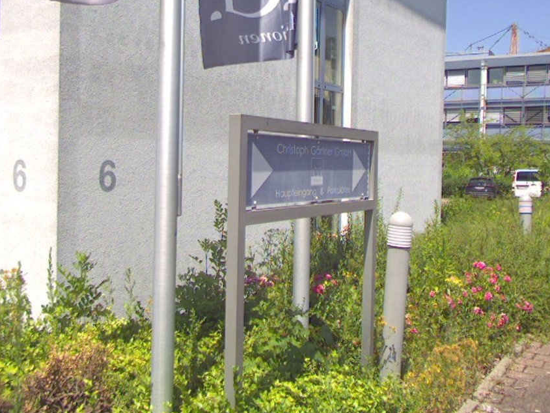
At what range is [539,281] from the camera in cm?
654

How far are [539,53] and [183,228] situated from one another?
52.5 m

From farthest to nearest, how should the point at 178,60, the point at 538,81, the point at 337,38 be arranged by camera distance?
the point at 538,81 > the point at 337,38 > the point at 178,60

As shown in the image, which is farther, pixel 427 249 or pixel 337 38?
pixel 337 38

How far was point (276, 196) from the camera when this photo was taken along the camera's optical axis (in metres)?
3.17

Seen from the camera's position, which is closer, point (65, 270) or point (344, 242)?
point (65, 270)

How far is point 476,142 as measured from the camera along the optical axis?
44874 millimetres

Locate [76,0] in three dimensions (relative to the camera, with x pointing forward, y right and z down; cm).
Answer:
(332, -106, -106)

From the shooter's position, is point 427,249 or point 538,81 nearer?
point 427,249

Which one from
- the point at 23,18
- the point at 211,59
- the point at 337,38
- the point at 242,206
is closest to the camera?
the point at 242,206

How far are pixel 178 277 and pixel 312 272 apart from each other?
281 centimetres

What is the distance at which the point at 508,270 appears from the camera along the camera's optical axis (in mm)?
6660

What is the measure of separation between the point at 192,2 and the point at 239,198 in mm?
1009

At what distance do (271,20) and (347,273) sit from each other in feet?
10.5

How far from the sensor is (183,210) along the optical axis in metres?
3.15

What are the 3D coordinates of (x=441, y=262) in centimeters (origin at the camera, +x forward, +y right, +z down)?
(608, 150, 48)

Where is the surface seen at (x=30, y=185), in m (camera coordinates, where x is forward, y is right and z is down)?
(7.90, -3.08, -0.24)

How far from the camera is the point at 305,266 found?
7.37m

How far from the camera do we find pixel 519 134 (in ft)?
142

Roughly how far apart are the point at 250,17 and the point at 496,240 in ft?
16.4

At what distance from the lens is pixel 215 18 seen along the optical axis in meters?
4.52

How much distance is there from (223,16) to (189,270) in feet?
18.8

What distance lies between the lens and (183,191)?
10.3 ft
